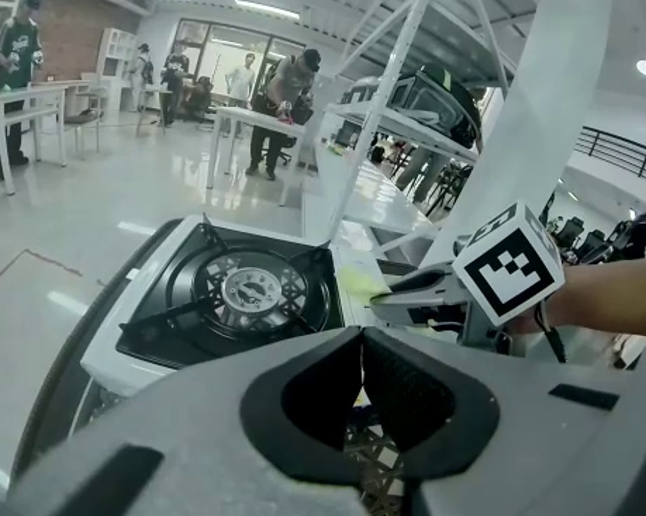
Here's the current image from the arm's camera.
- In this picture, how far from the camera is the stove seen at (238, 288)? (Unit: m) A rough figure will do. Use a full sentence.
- The stove seen at (238, 288) appears at a camera distance of 0.25 metres.
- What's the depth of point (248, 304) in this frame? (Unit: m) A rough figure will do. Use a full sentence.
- In camera coordinates, point (248, 304) has a depth of 0.24 metres.
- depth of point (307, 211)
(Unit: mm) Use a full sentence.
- Along the camera's viewing axis, point (307, 211) is 1761 millimetres out.
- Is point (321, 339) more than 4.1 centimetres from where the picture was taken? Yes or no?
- Yes.
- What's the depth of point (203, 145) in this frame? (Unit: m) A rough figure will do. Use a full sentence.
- From the lens, point (203, 145) is about 2.86 metres away.
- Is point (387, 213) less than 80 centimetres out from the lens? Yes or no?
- No.
